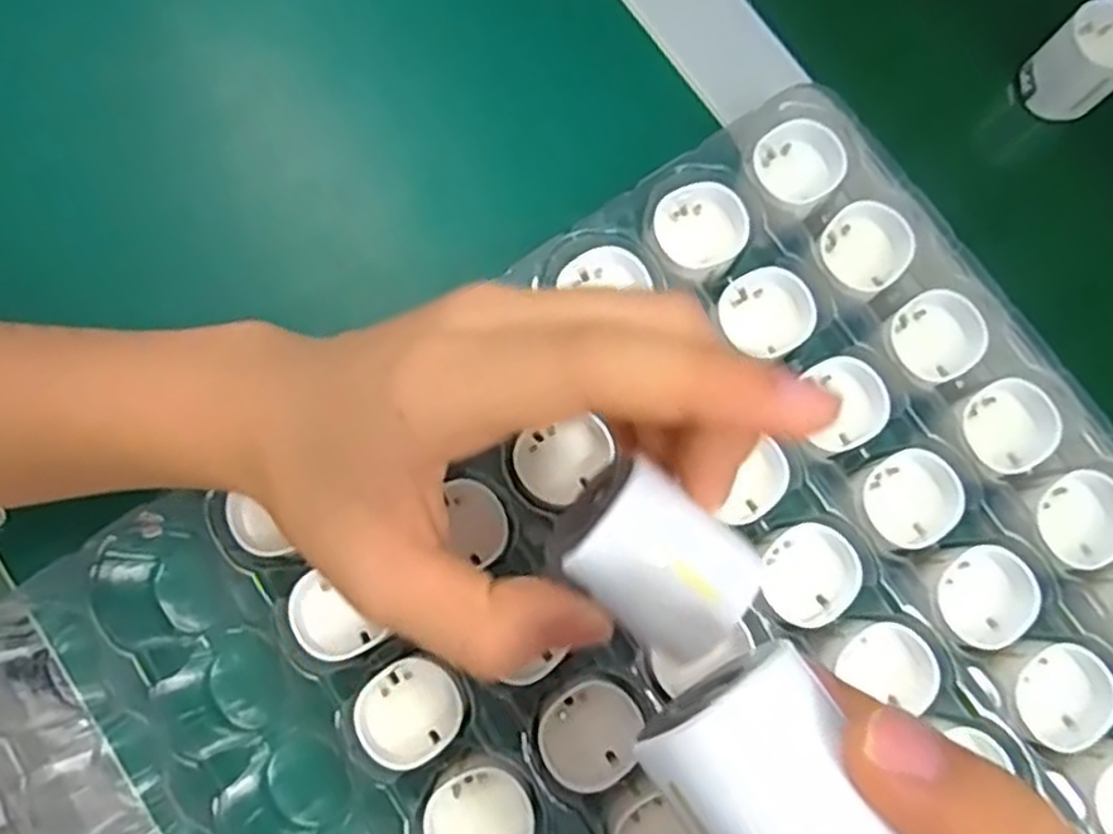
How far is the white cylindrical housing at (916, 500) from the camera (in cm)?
27.3
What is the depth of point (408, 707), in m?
0.25
